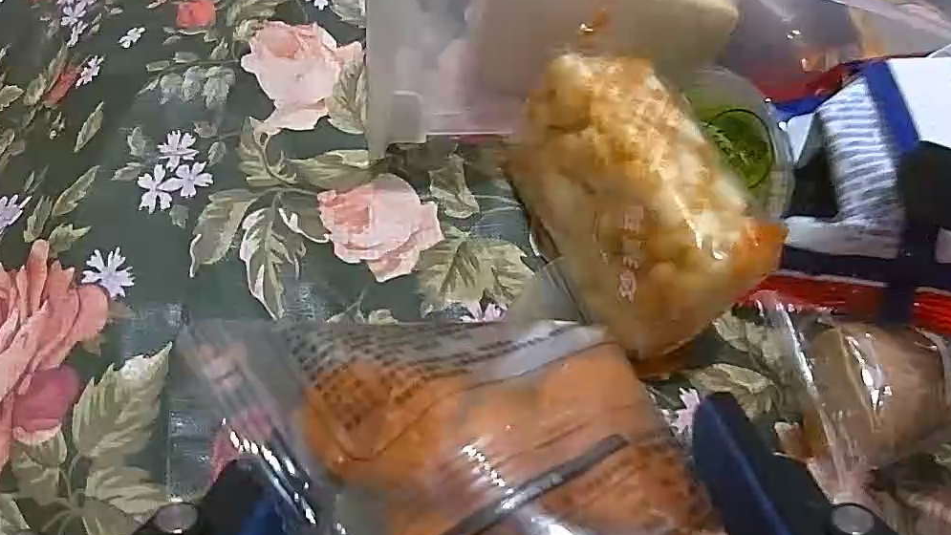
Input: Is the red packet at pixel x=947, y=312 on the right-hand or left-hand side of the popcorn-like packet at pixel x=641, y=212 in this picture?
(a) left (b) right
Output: b
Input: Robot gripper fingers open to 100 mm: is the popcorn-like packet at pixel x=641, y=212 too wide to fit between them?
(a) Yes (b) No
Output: b
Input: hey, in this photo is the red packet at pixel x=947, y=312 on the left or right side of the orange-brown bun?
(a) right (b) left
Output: a
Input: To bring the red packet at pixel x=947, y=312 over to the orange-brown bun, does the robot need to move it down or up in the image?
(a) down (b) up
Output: a
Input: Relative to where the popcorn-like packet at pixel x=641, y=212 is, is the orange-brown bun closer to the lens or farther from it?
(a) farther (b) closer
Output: b
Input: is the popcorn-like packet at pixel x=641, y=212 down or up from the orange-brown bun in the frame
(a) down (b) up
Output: b
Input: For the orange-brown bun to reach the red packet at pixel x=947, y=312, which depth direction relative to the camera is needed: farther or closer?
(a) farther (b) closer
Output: a
